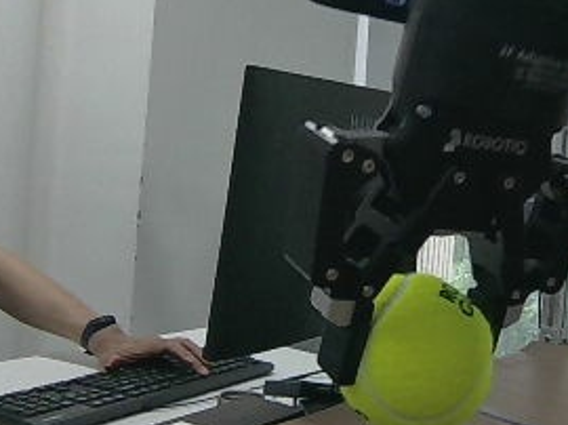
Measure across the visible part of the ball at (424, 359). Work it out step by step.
Real size ≈ 5.6 cm
Edges: (368, 338), (489, 385)
Size in pixels = √((489 - 368)² + (385 - 338)²) = 130 px
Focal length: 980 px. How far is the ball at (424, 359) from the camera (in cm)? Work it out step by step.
Distance from the camera = focal length · real size / size in pixels = 980 · 5.6 / 130 = 42.2 cm
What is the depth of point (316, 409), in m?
1.186
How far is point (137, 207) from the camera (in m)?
2.337
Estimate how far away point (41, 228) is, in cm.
247.6
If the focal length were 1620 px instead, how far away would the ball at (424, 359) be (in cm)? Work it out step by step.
Distance from the camera = focal length · real size / size in pixels = 1620 · 5.6 / 130 = 69.8 cm
